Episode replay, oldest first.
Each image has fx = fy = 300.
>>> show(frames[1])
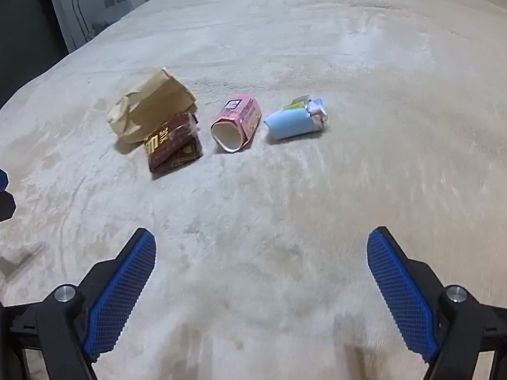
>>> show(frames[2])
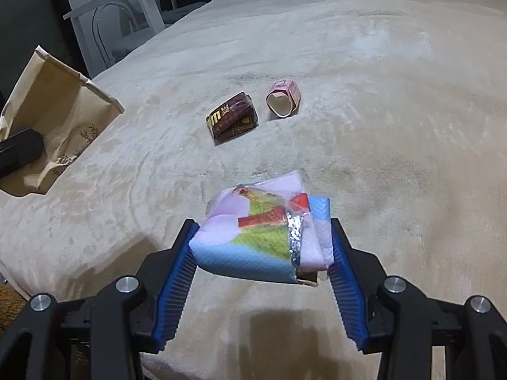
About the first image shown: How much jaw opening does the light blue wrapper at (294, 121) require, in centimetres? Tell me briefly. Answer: I'd say 3.0 cm.
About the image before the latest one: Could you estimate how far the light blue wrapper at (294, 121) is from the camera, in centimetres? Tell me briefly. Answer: Estimated at 24.3 cm.
